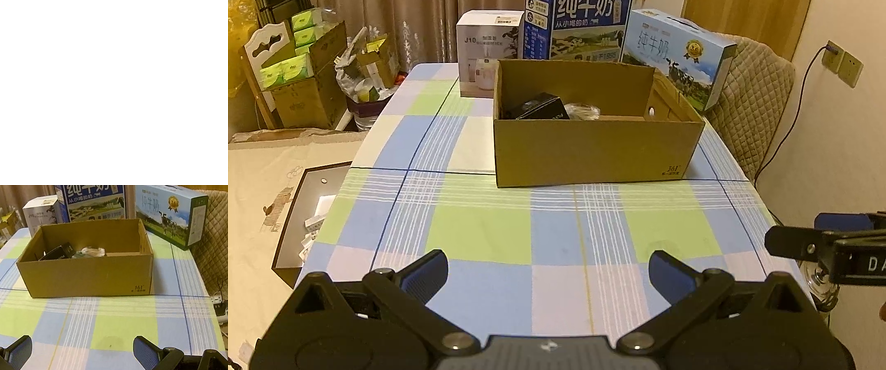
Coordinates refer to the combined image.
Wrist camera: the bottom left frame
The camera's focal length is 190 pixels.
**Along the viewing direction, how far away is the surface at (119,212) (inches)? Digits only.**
26.5

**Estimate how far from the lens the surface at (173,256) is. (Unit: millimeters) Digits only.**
639

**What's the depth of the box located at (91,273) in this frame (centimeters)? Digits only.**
44.9

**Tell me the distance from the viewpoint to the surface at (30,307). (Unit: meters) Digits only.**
0.481

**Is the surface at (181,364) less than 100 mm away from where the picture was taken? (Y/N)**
Y

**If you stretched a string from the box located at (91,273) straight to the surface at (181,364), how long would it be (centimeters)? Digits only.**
38.2

